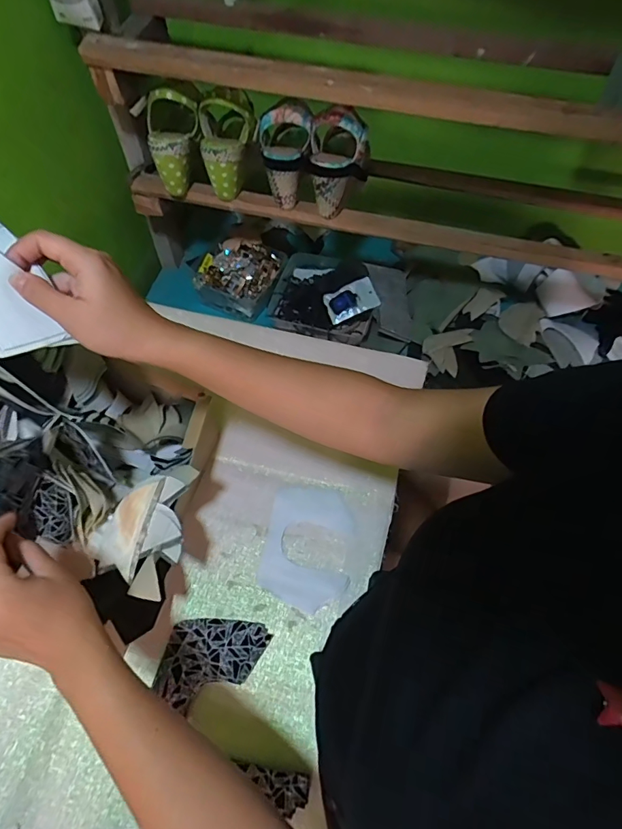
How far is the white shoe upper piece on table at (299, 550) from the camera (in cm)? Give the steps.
Edge pixels: (306, 486), (306, 615)
Physical size parallel to the image plane ≈ 16.8 cm
Size in the image = 615 - 486 = 129 px
Focal length ≈ 460 px
Depth = focal length × physical size / size in the image = 460 × 16.8 / 129 = 59.9 cm
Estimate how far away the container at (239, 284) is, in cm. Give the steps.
Edge pixels: (253, 240), (221, 309)
Physical size parallel to the image plane ≈ 15.7 cm
Size in the image = √((253 - 221)² + (309 - 240)²) = 76 px
Depth = focal length × physical size / size in the image = 460 × 15.7 / 76 = 95.0 cm
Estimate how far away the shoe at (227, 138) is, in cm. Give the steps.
Edge pixels: (224, 87), (230, 202)
Physical size parallel to the image plane ≈ 17.4 cm
Size in the image = √((230 - 224)² + (202 - 87)²) = 115 px
Depth = focal length × physical size / size in the image = 460 × 17.4 / 115 = 69.6 cm
